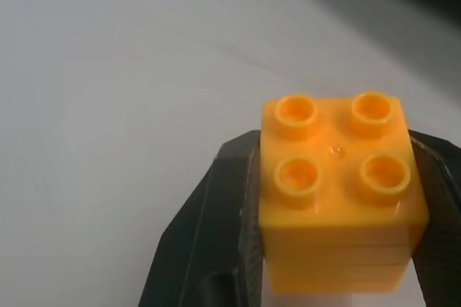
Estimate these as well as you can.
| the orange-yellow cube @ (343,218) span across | 3.1 cm |
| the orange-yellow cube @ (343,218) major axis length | 4.4 cm |
